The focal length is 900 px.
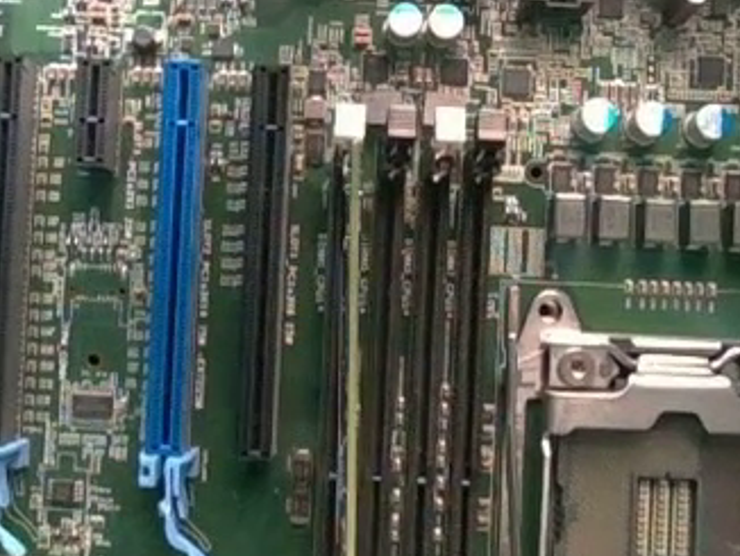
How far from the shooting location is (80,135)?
0.661ft

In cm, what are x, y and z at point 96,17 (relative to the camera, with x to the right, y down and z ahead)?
(-6.6, -6.3, 21.1)

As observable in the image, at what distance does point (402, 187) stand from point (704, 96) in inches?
3.00

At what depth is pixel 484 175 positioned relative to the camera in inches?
8.09

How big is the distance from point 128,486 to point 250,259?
6.1cm

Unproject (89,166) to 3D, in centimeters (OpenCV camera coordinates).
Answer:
(-6.5, -2.6, 20.3)

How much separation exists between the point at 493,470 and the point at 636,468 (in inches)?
1.30

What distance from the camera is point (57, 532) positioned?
20.8 cm

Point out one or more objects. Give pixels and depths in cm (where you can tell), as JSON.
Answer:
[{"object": "processor socket", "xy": [673, 514], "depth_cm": 21.3}, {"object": "ram", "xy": [355, 402]}]

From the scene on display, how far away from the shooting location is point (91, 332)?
0.687 feet

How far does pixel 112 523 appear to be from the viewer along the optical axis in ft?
0.68

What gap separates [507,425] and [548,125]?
0.07 m

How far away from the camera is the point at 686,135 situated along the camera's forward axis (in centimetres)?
21.5

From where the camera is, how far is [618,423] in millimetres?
206

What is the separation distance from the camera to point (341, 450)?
0.21 meters
